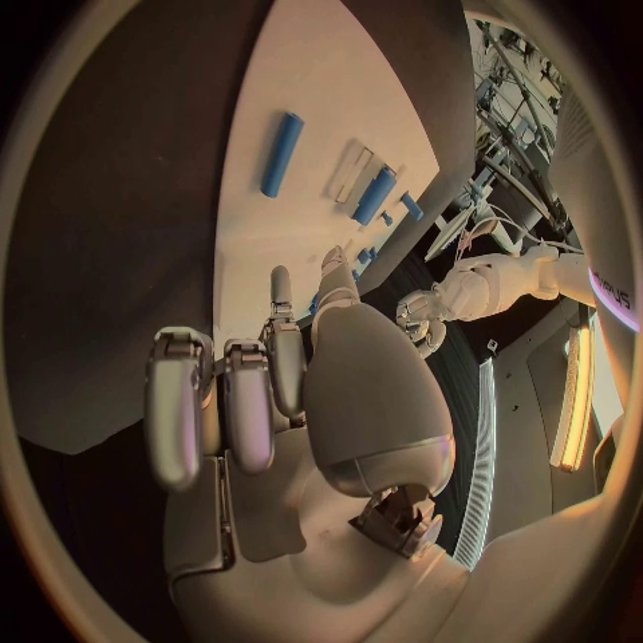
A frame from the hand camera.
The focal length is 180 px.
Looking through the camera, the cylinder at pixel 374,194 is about 17.5 cm away.
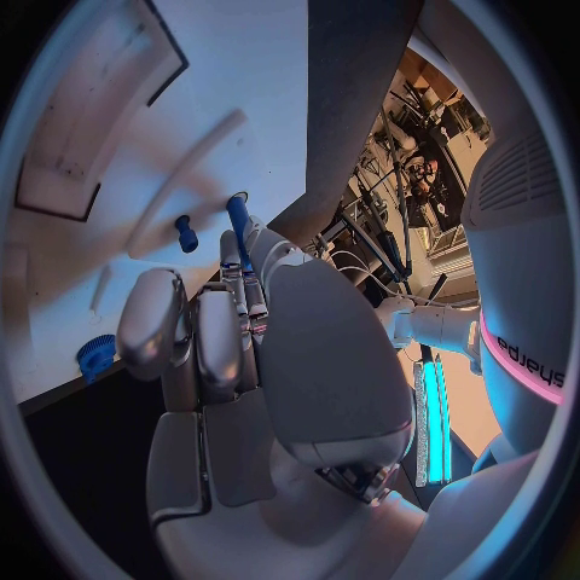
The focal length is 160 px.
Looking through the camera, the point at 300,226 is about 37.8 cm away.
